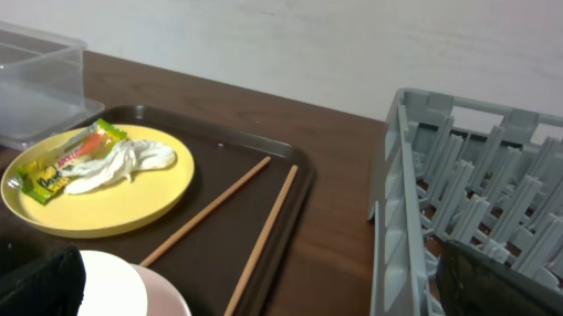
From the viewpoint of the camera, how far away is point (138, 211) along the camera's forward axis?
34.1cm

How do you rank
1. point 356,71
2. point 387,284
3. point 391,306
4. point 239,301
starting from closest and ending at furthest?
point 391,306 < point 387,284 < point 239,301 < point 356,71

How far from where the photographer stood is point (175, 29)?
641mm

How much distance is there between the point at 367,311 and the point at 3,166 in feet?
1.301

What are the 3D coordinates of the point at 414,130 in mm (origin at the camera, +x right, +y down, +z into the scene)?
(170, -35, 474)

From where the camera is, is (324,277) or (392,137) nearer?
(324,277)

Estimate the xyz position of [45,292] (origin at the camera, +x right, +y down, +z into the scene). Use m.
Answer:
(-0.053, 0.030, 0.077)

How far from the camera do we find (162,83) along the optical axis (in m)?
0.624

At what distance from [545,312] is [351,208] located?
0.342m

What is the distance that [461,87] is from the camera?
555mm

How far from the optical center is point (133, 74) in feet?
2.101

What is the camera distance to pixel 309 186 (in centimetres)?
42.6

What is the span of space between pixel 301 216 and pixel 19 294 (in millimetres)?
322

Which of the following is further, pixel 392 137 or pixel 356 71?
pixel 356 71

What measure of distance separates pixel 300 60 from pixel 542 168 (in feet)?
1.192

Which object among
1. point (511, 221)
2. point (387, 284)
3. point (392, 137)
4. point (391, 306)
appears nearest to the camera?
point (391, 306)

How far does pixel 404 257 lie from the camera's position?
235mm

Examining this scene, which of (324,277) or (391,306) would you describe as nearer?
(391,306)

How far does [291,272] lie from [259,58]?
0.413 meters

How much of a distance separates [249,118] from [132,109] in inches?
6.82

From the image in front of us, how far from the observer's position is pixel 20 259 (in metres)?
0.277

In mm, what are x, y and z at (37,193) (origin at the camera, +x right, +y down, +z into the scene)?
(-238, 35, 331)

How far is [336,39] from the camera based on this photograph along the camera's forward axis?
0.571 metres
